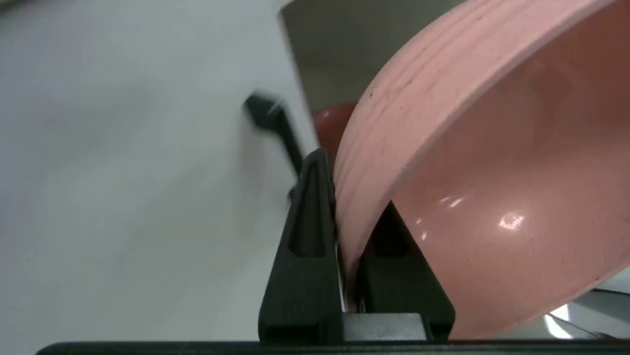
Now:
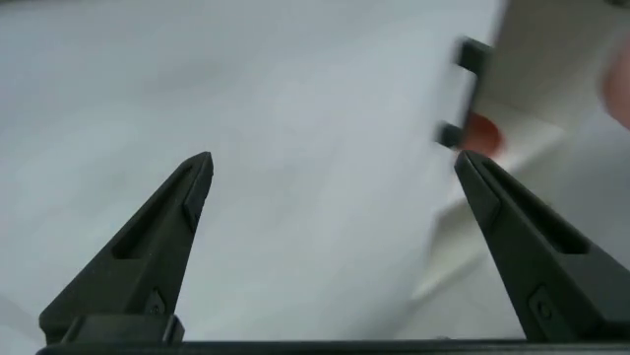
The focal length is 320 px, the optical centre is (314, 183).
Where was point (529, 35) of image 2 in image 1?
[378, 19]
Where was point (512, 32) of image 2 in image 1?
[361, 18]
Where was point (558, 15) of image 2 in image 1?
out of view
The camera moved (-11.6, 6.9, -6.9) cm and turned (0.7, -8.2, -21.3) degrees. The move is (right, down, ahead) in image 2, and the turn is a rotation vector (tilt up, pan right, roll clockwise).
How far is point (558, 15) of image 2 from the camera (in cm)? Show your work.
Same point in image 1: out of view, so can't triangulate
Depth by eye ≈ 48.2 cm
